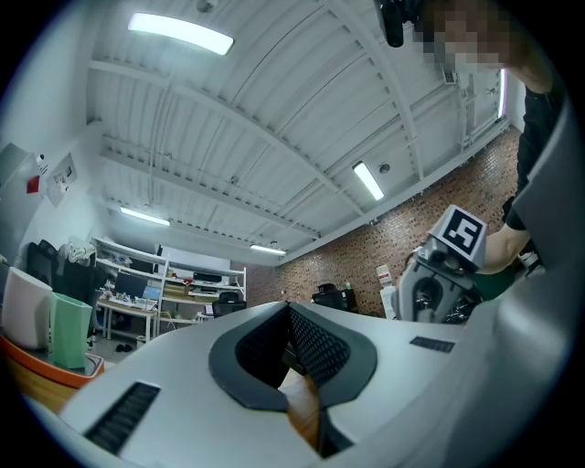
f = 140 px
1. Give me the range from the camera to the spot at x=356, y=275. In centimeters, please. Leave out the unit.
305.6
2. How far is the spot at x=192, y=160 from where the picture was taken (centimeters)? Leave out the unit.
180.2
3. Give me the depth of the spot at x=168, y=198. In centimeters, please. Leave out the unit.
232.0
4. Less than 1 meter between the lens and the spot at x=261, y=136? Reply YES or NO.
NO.
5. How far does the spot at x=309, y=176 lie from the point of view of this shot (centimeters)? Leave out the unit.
239.1
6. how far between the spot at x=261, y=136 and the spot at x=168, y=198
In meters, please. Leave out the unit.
2.389
